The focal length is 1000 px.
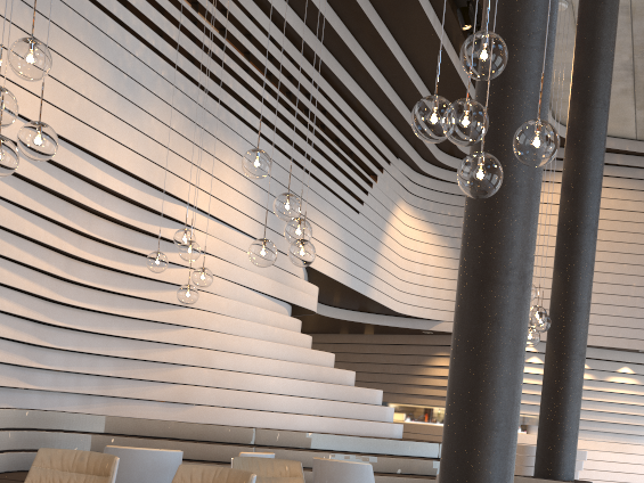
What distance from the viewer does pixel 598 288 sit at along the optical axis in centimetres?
1692

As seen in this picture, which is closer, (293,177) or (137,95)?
(137,95)

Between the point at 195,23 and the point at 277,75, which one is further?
the point at 277,75

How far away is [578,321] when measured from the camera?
9029mm

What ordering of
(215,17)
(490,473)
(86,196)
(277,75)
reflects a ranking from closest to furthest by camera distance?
(490,473), (86,196), (215,17), (277,75)

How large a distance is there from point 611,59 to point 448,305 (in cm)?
810

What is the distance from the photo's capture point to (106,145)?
8.06 meters

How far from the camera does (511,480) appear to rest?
479 cm

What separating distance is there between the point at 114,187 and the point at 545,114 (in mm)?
4207

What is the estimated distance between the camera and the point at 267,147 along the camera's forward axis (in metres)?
11.1

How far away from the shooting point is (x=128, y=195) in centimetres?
848

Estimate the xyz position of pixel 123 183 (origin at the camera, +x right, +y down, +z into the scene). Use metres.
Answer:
(-1.58, -0.44, 8.40)

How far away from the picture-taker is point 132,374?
365 inches

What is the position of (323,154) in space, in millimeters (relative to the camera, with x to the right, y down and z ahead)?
(27, -1058, 12926)

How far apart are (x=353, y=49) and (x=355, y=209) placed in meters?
2.46

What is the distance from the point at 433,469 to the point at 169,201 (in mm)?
3890

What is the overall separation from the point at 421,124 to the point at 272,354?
694 cm

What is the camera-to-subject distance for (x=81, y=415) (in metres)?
9.09

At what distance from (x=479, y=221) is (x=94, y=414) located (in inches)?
210

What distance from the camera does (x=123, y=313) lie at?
9.06 meters

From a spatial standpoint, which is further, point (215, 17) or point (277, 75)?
point (277, 75)

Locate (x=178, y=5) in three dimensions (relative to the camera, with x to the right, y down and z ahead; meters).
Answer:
(-1.22, -2.00, 9.31)

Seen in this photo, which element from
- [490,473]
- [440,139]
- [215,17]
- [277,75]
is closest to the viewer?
[440,139]
